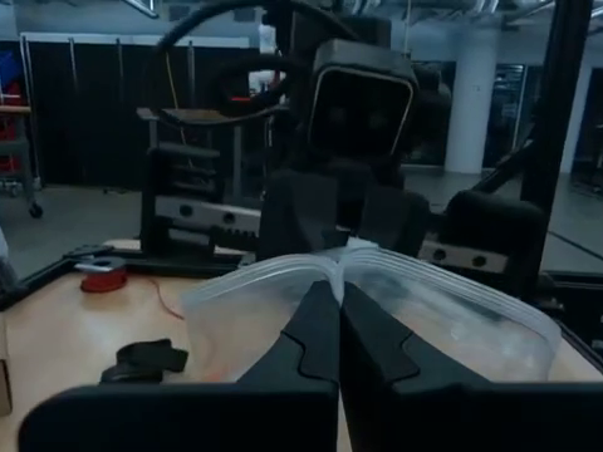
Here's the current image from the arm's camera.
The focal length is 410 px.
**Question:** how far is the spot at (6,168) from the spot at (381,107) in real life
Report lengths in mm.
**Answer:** 4617 millimeters

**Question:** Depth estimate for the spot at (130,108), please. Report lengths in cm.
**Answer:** 478.5 centimeters

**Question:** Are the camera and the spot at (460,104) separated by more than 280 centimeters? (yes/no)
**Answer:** yes

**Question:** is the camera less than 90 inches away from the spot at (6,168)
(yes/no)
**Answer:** no

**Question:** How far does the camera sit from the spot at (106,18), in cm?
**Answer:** 484.7 centimeters

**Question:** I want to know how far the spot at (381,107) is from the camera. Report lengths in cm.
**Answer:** 19.3 centimeters

